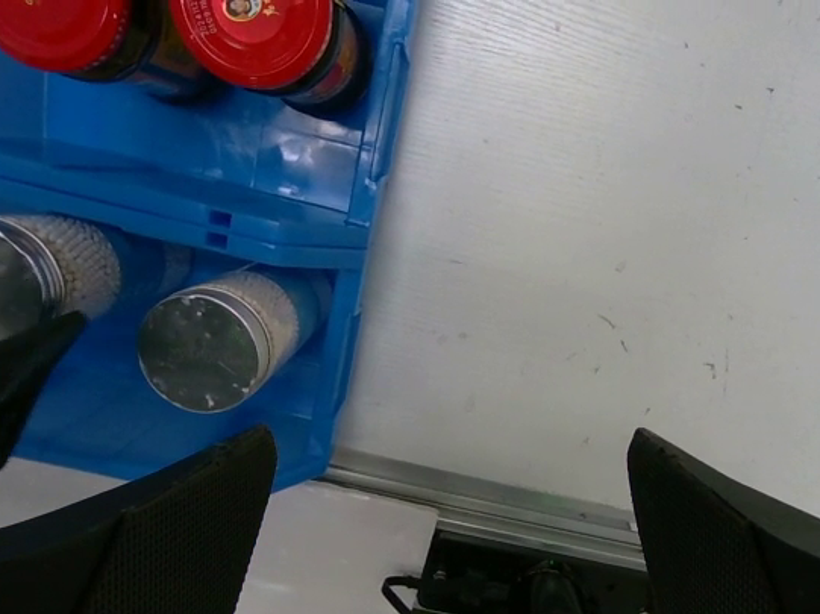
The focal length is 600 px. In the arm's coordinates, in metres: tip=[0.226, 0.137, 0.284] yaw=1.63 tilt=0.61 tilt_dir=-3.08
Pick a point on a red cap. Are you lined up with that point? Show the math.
Red cap: at (256, 44)
Spot straight below the gripper: (467, 286)
Offset right in the picture ≈ -0.086 m
Offset up in the picture ≈ 0.120 m
Picture right, in the arm's axes = (cos(yaw), sin(yaw)) = (cos(1.63), sin(1.63)) = (-0.059, 0.998)
Picture up, in the arm's axes = (-sin(yaw), cos(yaw)) = (-0.998, -0.059)
Move = offset right × picture right + offset up × picture up = -0.086 × (-0.059, 0.998) + 0.120 × (-0.998, -0.059) = (-0.115, -0.093) m
Goal = tip + move = (0.226, 0.137) + (-0.115, -0.093) = (0.111, 0.044) m
Length of the move = √((-0.115)² + (-0.093)²) = 0.148 m
Lined up (within 0.02 m)? 0.148 ≥ 0.02, so no
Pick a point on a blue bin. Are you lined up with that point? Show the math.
Blue bin: at (240, 178)
Spot straight below the gripper: (467, 286)
Offset right in the picture ≈ -0.150 m
Offset up in the picture ≈ 0.072 m
Picture right, in the arm's axes = (cos(yaw), sin(yaw)) = (cos(1.63), sin(1.63)) = (-0.059, 0.998)
Picture up, in the arm's axes = (-sin(yaw), cos(yaw)) = (-0.998, -0.059)
Move = offset right × picture right + offset up × picture up = -0.150 × (-0.059, 0.998) + 0.072 × (-0.998, -0.059) = (-0.063, -0.154) m
Goal = tip + move = (0.226, 0.137) + (-0.063, -0.154) = (0.163, -0.017) m
Length of the move = √((-0.063)² + (-0.154)²) = 0.166 m
Lined up (within 0.02 m)? 0.166 ≥ 0.02, so no
